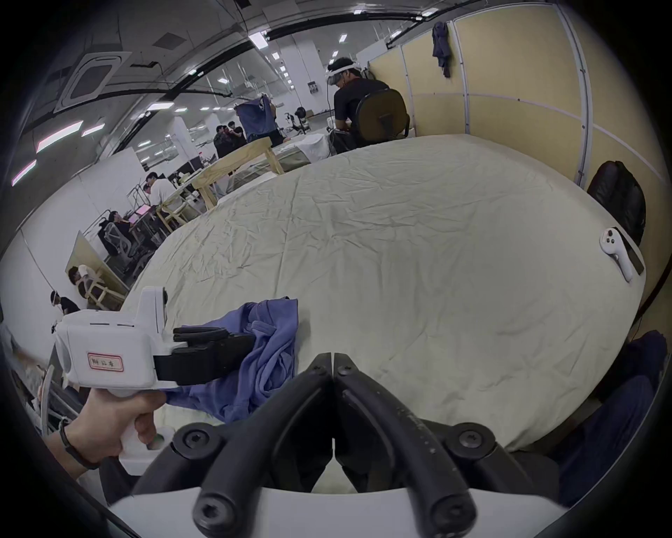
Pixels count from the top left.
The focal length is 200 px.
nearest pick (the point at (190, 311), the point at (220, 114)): point at (190, 311)
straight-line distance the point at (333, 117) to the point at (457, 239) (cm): 209.0
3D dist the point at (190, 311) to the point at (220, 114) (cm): 798.7
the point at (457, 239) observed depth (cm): 30.1
